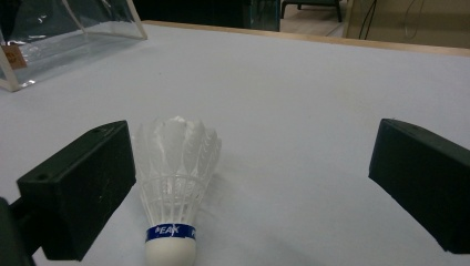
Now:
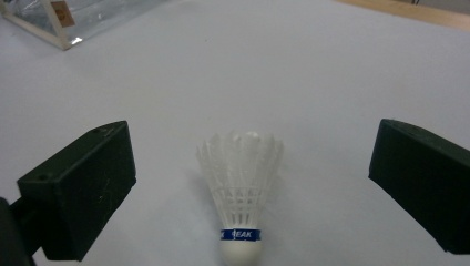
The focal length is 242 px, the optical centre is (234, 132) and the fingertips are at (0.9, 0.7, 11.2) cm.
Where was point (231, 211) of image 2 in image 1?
[156, 205]
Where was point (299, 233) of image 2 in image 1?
[244, 232]
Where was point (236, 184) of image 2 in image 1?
[161, 173]
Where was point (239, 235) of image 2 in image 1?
[164, 231]
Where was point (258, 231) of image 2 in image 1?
[190, 227]
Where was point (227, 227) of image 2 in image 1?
[152, 225]
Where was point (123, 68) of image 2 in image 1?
[72, 101]
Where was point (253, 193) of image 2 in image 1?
[180, 182]
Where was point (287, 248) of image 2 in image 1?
[230, 250]
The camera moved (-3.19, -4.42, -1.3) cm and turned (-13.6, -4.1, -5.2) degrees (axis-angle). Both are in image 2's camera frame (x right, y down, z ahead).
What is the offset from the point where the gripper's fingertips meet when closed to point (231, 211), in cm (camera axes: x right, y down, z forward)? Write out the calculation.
Match in image 1: (156, 205)
Lens distortion: small
Corrected for the turn = (156, 205) rotated by (13.6, 4.1, 5.2) degrees = (174, 139)
Parallax in y = 139 − 211 = -72 px
Pixels from centre = 139 − 132 = 7 px
Depth = (focal length × move down − pixels from centre × move ahead) ÷ parallax = (242 × (-4.42) − 7 × (-1.3)) ÷ (-72) = (-1069.64 − (-9.1)) ÷ (-72) = -1060.54 ÷ (-72) = 14.7 cm
Right of the camera = (x − centre x) × depth ÷ focal length = (231 − 234) × 14.7 ÷ 242 = -0.2 cm
Down from the camera = (y − centre y) × depth ÷ focal length = (211 − 132) × 14.7 ÷ 242 = 4.8 cm
Offset = (right, down, depth) − fingertips = (-0.2, 4.8, 14.7) − (0.9, 0.7, 11.2) = (-1.1, 4.1, 3.5) cm
If I closed now, would that point be between the fingertips? no
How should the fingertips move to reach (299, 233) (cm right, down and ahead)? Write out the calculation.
Match in image 1: (244, 232)
Lens distortion: small
Corrected for the turn = (244, 232) rotated by (13.6, 4.1, 5.2) degrees = (254, 171)
Parallax in y = 171 − 233 = -62 px
Pixels from centre = 171 − 132 = 39 px
Depth = (focal length × move down − pixels from centre × move ahead) ÷ parallax = (242 × (-4.42) − 39 × (-1.3)) ÷ (-62) = (-1069.64 − (-50.7)) ÷ (-62) = -1018.94 ÷ (-62) = 16.4 cm
Right of the camera = (x − centre x) × depth ÷ focal length = (299 − 234) × 16.4 ÷ 242 = 4.4 cm
Down from the camera = (y − centre y) × depth ÷ focal length = (233 − 132) × 16.4 ÷ 242 = 6.8 cm
Offset = (right, down, depth) − fingertips = (4.4, 6.8, 16.4) − (0.9, 0.7, 11.2) = (3.5, 6.1, 5.2) cm
If I closed now, would that point be between the fingertips? no
